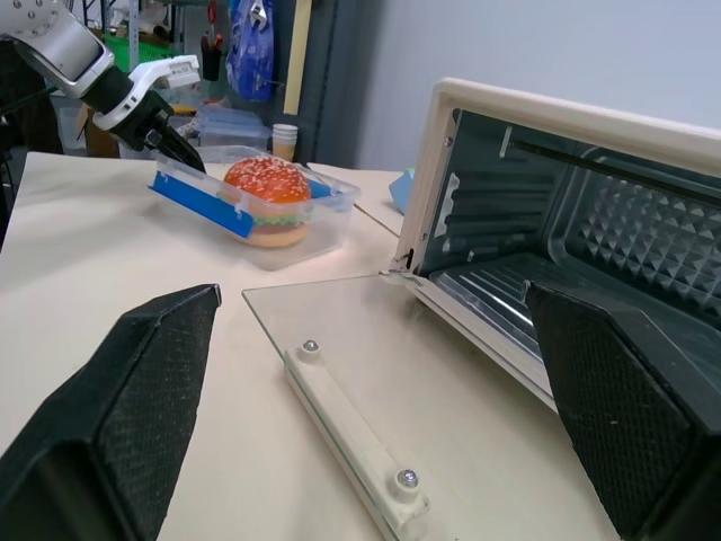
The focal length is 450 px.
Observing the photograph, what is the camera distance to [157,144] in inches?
17.73

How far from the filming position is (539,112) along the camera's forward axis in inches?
10.41

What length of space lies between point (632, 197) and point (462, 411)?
26.3 centimetres

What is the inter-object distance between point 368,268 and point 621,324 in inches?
15.57

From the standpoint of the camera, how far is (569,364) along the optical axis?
8.3 cm

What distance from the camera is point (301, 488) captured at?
8.80 inches

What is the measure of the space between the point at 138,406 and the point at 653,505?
0.075 meters

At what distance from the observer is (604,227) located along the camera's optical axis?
419mm

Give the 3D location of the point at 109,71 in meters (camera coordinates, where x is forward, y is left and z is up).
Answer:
(0.412, 0.230, 0.186)

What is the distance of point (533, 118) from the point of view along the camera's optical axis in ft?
0.889

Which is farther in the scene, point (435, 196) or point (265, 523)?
point (435, 196)

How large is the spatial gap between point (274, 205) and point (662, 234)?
1.105 feet

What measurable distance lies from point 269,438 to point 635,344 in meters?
0.221

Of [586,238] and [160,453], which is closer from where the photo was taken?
[160,453]

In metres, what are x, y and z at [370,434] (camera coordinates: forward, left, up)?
(0.234, -0.008, -0.087)

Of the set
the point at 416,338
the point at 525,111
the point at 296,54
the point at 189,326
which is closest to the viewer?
the point at 189,326

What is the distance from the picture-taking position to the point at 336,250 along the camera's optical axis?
487mm

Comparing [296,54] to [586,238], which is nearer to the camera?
[586,238]

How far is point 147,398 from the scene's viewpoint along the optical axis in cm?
6.6

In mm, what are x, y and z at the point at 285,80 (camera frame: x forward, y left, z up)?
(1104, 172, 471)

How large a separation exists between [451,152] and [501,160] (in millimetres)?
61

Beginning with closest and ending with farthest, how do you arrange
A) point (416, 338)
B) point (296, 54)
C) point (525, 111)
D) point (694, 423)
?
1. point (694, 423)
2. point (525, 111)
3. point (416, 338)
4. point (296, 54)

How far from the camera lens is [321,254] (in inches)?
18.55
